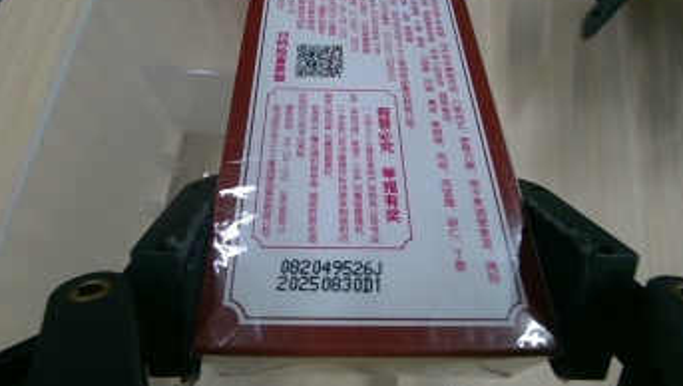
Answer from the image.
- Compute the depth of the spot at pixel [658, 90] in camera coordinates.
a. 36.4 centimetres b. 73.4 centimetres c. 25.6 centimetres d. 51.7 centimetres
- c
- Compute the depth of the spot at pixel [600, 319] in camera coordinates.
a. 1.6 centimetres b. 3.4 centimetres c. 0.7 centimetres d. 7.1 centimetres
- d
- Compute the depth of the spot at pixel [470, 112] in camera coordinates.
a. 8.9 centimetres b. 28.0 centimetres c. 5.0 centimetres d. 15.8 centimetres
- a
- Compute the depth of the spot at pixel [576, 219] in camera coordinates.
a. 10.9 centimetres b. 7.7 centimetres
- b
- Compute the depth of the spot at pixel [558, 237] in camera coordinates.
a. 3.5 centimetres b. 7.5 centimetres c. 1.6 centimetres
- b
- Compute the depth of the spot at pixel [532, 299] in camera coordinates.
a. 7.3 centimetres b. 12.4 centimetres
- a
